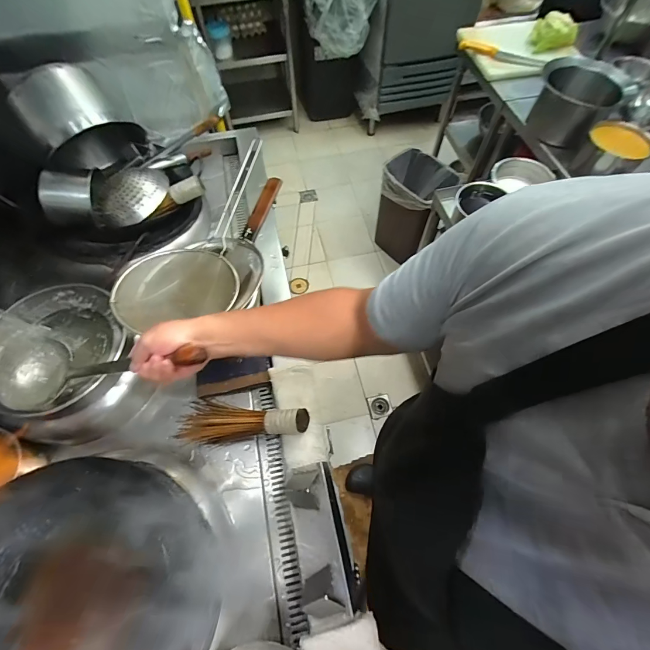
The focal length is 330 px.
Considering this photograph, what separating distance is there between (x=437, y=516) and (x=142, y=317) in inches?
23.95

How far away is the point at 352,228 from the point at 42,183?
59.65 inches

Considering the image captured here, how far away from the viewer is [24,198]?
870 mm

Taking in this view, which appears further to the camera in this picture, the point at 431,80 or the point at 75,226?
the point at 431,80

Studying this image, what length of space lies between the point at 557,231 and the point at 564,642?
281 millimetres

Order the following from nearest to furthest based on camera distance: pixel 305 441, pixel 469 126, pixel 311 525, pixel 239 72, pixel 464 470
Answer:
pixel 464 470
pixel 311 525
pixel 305 441
pixel 469 126
pixel 239 72

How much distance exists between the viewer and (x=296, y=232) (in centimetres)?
202.6

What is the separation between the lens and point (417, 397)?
33.5cm

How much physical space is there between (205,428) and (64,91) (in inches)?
35.56

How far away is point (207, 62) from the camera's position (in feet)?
3.662

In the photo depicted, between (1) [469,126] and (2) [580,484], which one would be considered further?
(1) [469,126]

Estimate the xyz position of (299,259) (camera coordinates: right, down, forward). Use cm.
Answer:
(-15.5, -39.8, 203.9)

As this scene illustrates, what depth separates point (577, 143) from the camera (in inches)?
44.28

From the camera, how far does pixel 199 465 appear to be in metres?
0.761

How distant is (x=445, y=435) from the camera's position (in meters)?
0.312

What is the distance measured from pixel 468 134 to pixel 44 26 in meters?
1.726

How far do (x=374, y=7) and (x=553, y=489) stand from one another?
106.60 inches

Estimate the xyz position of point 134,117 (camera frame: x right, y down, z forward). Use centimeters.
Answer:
(-63.6, -69.1, 111.6)

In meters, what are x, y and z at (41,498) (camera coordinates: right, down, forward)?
(-0.493, 0.302, 0.582)

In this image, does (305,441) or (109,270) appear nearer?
(305,441)

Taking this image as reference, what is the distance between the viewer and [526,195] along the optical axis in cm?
25.4

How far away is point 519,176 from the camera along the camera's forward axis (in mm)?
1015

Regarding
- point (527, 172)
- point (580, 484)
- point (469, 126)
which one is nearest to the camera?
point (580, 484)
